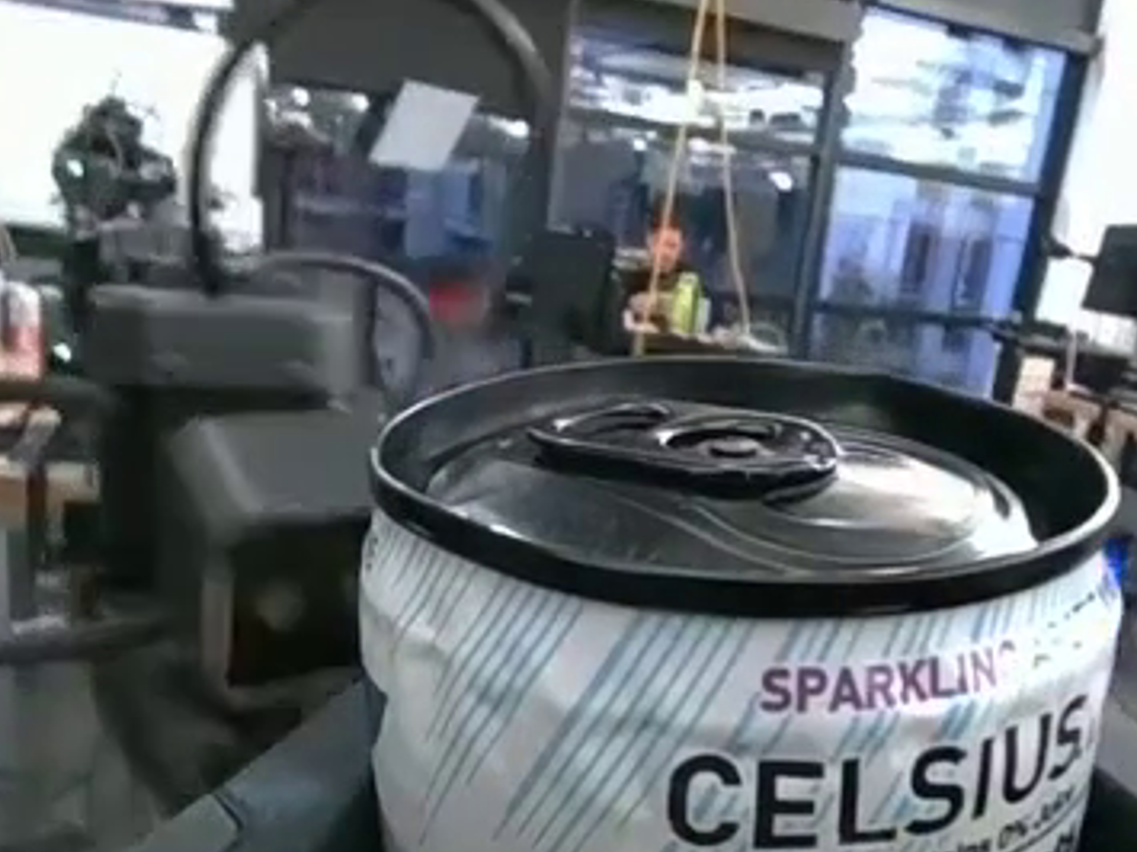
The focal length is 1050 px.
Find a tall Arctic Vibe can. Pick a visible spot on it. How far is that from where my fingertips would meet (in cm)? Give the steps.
Where the fingertips would meet: at (728, 716), depth ≈ 10.9 cm
Tall Arctic Vibe can: at (744, 594), depth ≈ 5.8 cm
Forward = object depth - fingertip depth = 5.8 - 10.9 = -5.1 cm
Right of the fingertips ≈ -0.4 cm
Down from the fingertips ≈ -1.5 cm
Total distance = √(forward² + right² + down²) = √((-5.1)² + (-0.4)² + (-1.5)²) = 5.3 cm
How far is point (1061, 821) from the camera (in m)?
0.070
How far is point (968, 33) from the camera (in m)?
5.084
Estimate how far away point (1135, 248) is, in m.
3.614
